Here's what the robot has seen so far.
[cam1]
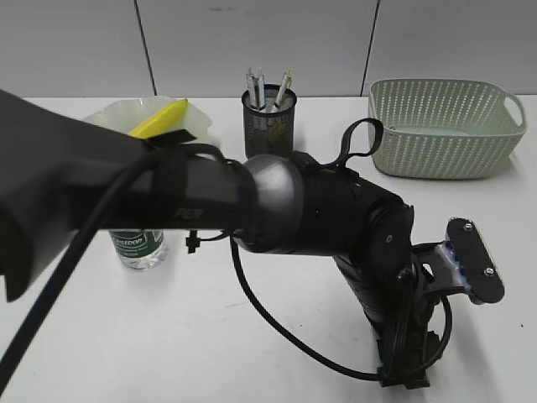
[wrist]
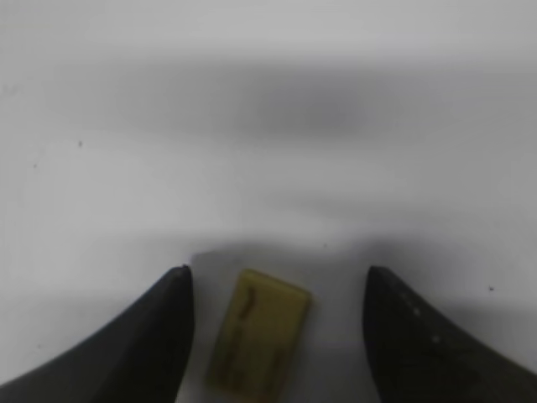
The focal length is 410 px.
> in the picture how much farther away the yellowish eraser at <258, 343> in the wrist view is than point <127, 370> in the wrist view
4.6 centimetres
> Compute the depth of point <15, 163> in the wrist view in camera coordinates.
13.5 centimetres
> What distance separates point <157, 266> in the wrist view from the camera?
13.0 centimetres
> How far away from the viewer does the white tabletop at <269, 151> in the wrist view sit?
13.0 centimetres
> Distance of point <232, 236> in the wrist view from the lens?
12.9 centimetres
